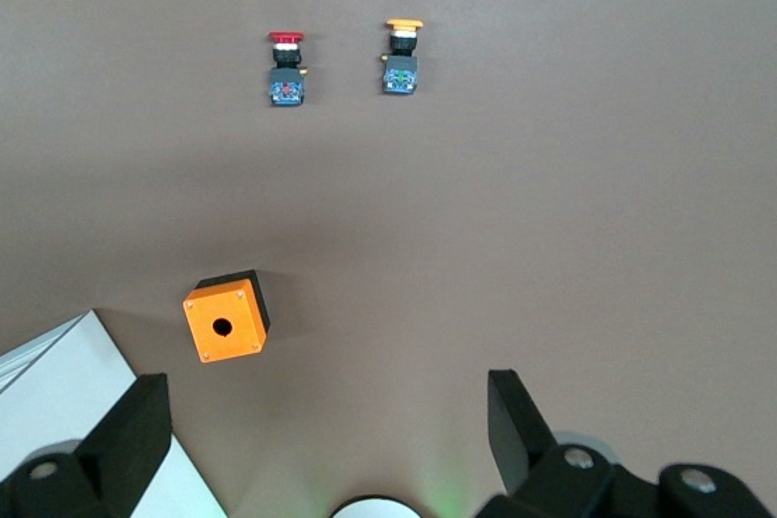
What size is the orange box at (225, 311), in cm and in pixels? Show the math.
Real size ≈ 9.1 cm
Edges: (219, 278), (235, 356)
Size in the image = sqrt((235 - 219)^2 + (356 - 278)^2) = 80 px
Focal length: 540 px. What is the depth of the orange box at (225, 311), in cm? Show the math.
Depth = focal length * real size / size in the image = 540 * 9.1 / 80 = 61.4 cm
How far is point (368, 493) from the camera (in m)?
0.725
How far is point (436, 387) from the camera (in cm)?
68.9
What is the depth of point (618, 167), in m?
0.627
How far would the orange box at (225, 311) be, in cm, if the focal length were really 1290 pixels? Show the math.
Depth = focal length * real size / size in the image = 1290 * 9.1 / 80 = 146.7 cm
